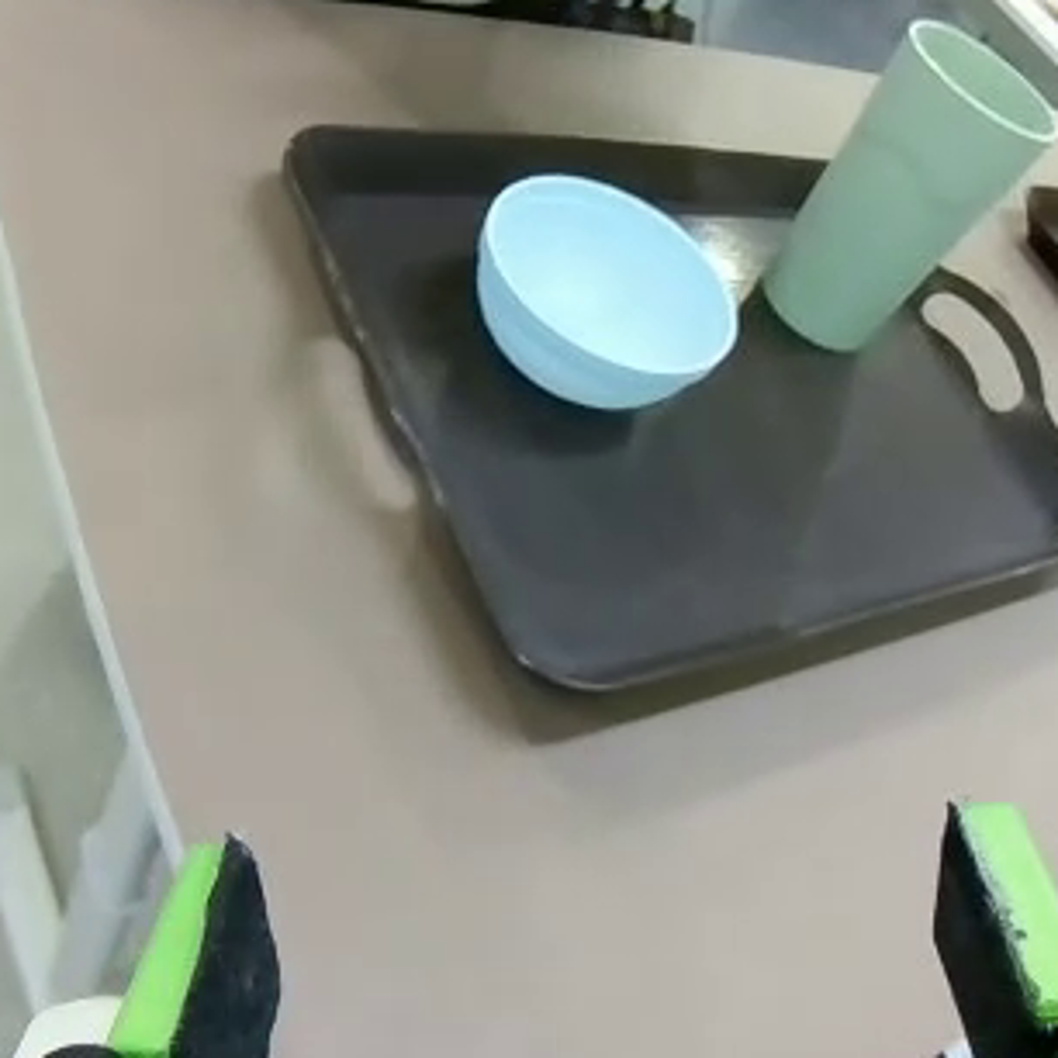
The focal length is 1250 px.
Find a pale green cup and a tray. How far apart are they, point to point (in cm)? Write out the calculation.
Pale green cup: at (956, 122), depth: about 52.6 cm
Tray: at (817, 499), depth: about 57.5 cm
Gap in the image plane: about 17.9 cm
Depth gap = 57.5 - 52.6 = 4.9 cm
Distance = sqrt(gap in the image plane^2 + depth gap^2) = sqrt(17.9^2 + 4.9^2) = 18.6 cm
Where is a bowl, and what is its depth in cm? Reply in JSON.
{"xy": [554, 243], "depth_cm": 55.1}
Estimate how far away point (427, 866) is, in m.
0.382
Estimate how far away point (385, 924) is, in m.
0.361
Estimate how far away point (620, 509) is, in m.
0.521
